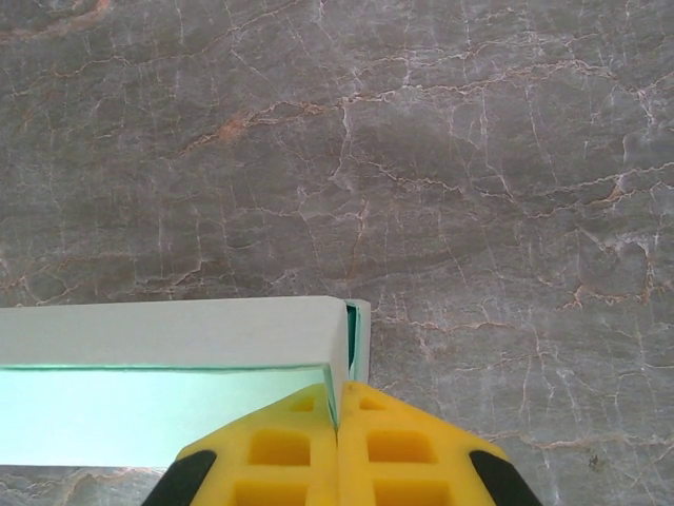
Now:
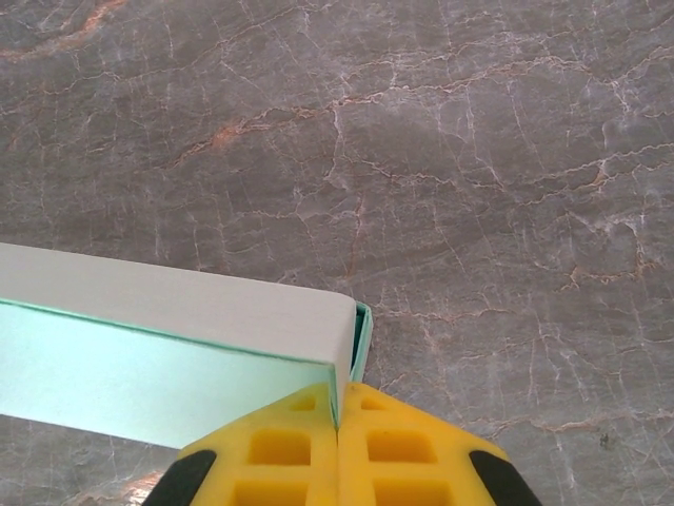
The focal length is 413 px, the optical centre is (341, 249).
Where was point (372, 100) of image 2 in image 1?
[383, 99]
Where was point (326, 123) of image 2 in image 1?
[335, 121]
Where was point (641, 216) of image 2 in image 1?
[655, 237]
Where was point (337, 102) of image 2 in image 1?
[347, 99]
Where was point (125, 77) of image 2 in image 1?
[135, 62]
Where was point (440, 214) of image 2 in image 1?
[445, 222]
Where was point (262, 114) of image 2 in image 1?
[270, 107]
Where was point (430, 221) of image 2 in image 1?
[434, 229]
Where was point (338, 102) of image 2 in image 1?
[348, 99]
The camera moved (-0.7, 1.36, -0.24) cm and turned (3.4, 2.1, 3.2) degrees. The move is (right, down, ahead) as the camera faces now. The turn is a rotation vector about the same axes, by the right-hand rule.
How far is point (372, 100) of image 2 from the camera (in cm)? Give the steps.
Same point in image 1: (383, 99)
Lens distortion: small
Corrected for the turn = (383, 99) rotated by (-3.4, -2.1, -3.2) degrees = (360, 125)
Shift in y = 125 - 100 = 25 px
Pixels from centre = 125 - 249 = -124 px
Depth = (focal length * move down - pixels from centre * move ahead) / shift = (413 * 1.36 - (-124) * (-0.24)) / 25 = (561.68 - 29.76) / 25 = 531.92 / 25 = 21.3 cm
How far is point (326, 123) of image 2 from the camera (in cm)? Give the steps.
Same point in image 1: (335, 121)
Lens distortion: small
Corrected for the turn = (335, 121) rotated by (-3.4, -2.1, -3.2) degrees = (314, 148)
Shift in y = 148 - 123 = 25 px
Pixels from centre = 148 - 249 = -101 px
Depth = (focal length * move down - pixels from centre * move ahead) / shift = (413 * 1.36 - (-101) * (-0.24)) / 25 = (561.68 - 24.24) / 25 = 537.44 / 25 = 21.5 cm
